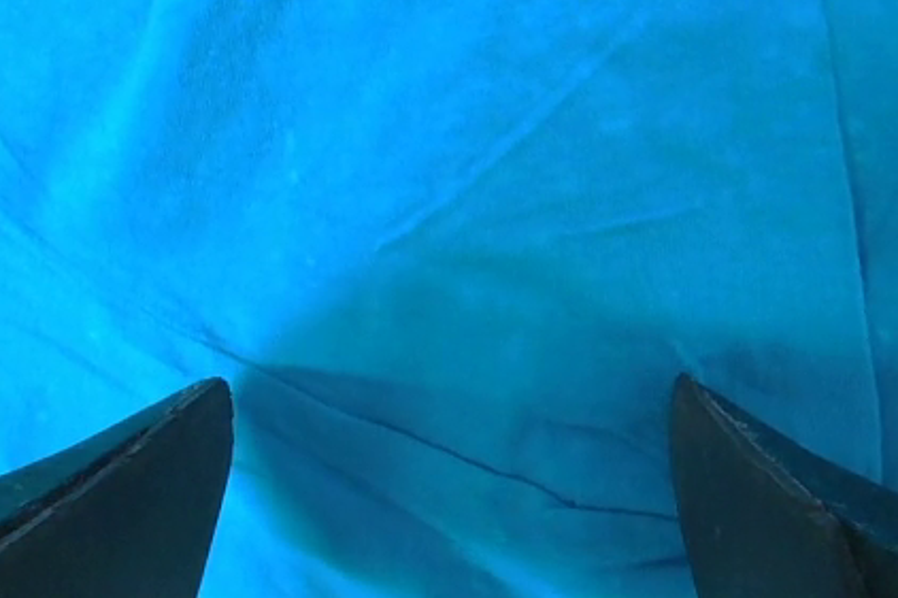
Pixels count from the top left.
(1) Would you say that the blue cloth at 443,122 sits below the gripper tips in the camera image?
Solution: no
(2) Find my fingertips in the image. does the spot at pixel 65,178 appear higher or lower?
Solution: higher
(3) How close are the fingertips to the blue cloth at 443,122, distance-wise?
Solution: 0.049 m
